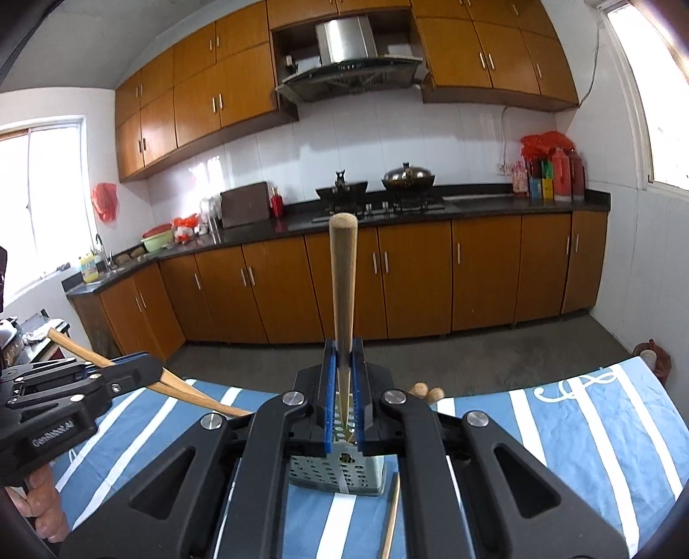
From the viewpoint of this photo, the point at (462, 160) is 63 in away.
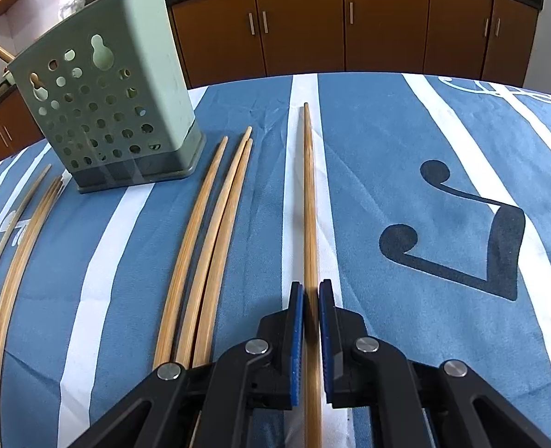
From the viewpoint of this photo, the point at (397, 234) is 6 in away.
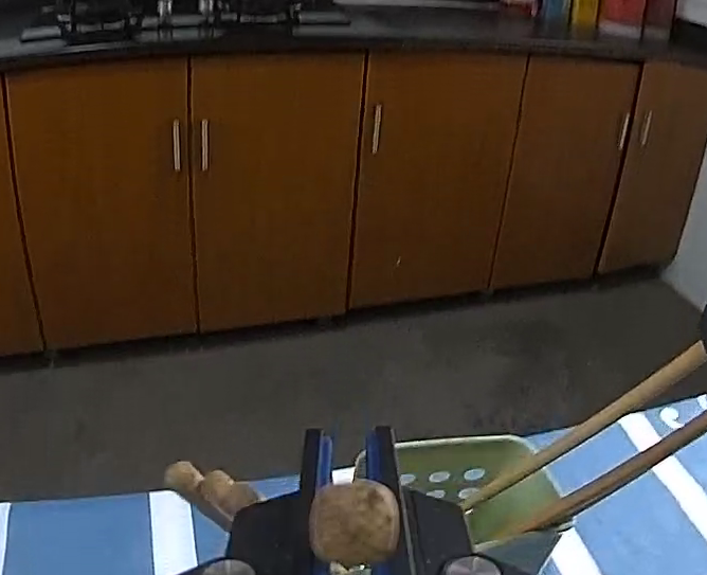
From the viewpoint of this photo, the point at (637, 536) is 17 in away.
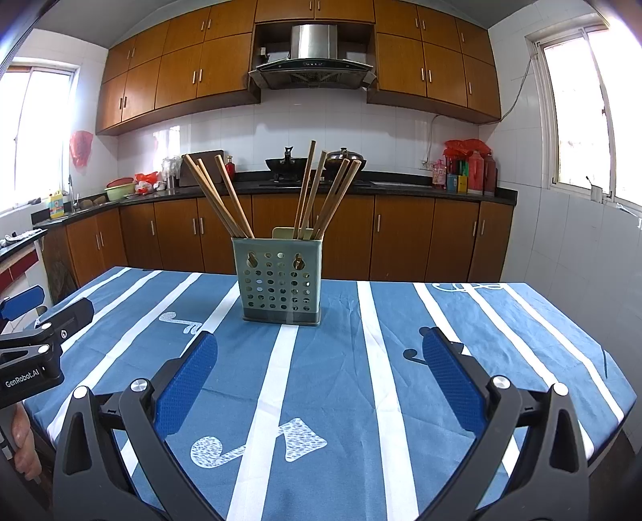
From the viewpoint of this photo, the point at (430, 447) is 7 in away.
